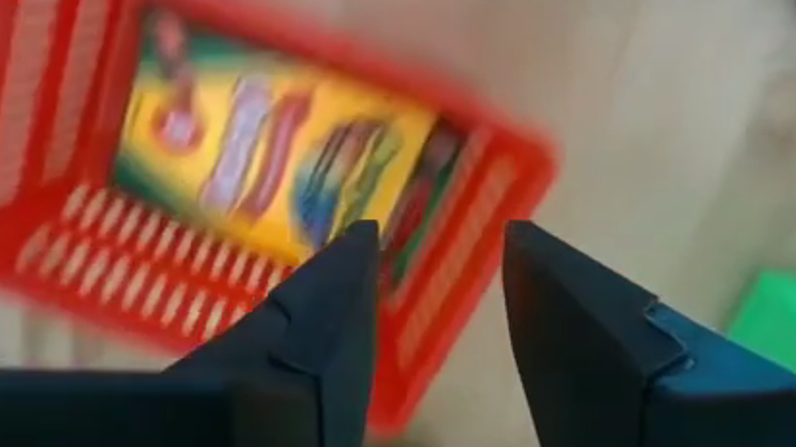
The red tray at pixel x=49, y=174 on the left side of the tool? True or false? true
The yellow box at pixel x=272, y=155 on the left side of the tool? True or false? true
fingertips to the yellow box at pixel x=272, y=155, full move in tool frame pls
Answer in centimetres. left by 4.8, then down by 2.2, then forward by 10.3
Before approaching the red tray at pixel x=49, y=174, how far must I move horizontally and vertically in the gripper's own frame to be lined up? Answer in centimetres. left by 12.4, then down by 2.7
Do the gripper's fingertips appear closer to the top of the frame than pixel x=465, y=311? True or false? true
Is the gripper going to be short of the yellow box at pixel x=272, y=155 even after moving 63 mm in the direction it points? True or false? true
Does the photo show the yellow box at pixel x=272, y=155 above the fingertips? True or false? true
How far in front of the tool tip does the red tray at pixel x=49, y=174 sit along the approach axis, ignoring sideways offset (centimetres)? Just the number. 9.8
